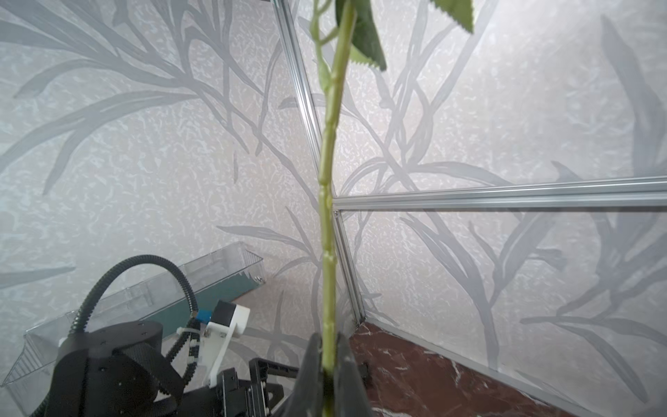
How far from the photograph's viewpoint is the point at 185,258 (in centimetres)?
50.9

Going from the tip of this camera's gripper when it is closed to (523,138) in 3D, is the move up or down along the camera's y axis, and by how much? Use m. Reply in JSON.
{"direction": "up", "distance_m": 0.161}

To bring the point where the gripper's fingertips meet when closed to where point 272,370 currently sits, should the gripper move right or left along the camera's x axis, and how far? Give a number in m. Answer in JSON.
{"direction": "left", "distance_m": 0.056}

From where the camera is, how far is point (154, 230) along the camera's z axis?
47.3cm

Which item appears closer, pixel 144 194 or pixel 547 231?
pixel 547 231

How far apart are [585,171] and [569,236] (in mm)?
100

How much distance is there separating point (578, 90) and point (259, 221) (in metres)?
0.630

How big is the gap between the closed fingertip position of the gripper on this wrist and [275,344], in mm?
639

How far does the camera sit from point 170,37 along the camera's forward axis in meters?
0.490

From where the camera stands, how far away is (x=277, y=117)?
2.132 ft

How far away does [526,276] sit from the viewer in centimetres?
44.4

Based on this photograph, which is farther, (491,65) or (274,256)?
(274,256)

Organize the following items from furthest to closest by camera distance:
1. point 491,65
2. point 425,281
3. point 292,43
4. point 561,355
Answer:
point 292,43 > point 425,281 > point 561,355 > point 491,65

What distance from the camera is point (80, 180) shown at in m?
0.405

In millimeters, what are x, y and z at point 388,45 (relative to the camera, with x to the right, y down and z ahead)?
(133, -323, 490)

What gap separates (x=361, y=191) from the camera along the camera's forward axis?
0.669 m

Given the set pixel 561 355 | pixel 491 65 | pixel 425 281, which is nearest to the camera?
pixel 491 65

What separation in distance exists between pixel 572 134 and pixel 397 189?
0.307 metres

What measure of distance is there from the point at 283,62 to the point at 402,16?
342 mm

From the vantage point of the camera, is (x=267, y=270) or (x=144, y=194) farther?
(x=267, y=270)

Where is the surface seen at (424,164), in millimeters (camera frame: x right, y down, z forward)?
(219, -95, 515)

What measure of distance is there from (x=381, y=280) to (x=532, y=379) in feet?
1.227

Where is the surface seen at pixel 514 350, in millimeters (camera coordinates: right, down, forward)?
(406, 281, 501)

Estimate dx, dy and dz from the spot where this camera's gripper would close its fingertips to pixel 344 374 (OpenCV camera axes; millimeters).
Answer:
(7, -4, -24)

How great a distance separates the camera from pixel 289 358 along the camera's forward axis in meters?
0.672

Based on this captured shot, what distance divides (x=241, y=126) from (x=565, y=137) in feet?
2.043

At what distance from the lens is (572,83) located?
0.329m
